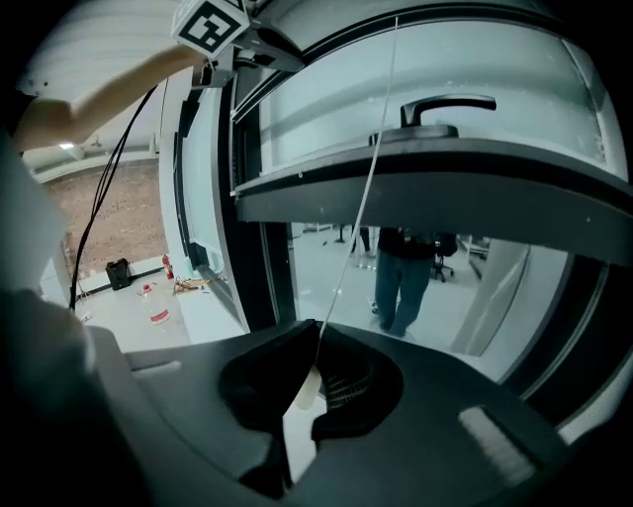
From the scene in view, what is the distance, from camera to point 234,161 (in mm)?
494

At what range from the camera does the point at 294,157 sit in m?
0.425

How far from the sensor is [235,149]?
0.479 meters
